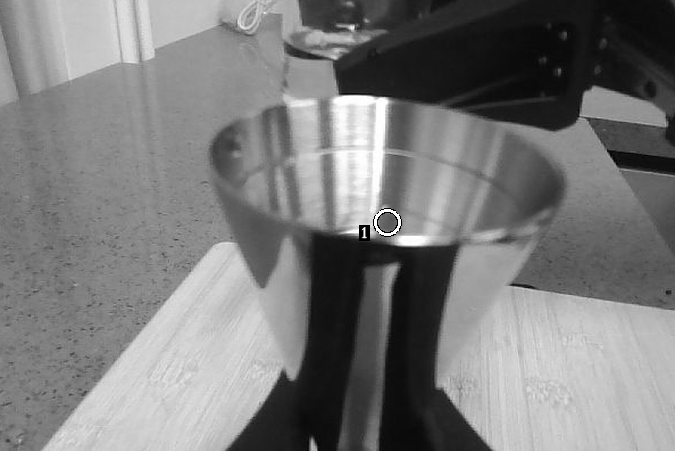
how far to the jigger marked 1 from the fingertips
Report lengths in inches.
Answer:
The jigger marked 1 lies roughly 1.7 in from the fingertips.
